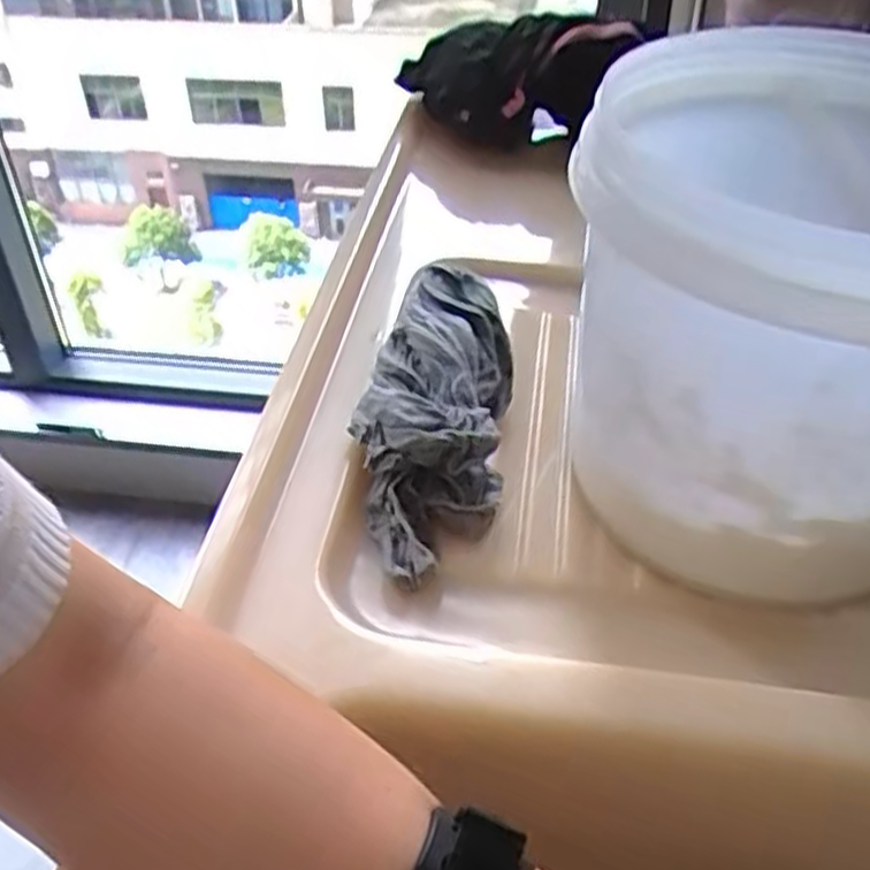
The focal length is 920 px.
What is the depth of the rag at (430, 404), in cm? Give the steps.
Edges: (446, 263), (411, 585)
Real span ≈ 16.3 cm
Span in pixels = √((446 − 411)² + (585 − 263)²) = 324 px
Depth = focal length × real span ÷ span in pixels = 920 × 16.3 ÷ 324 = 46.3 cm
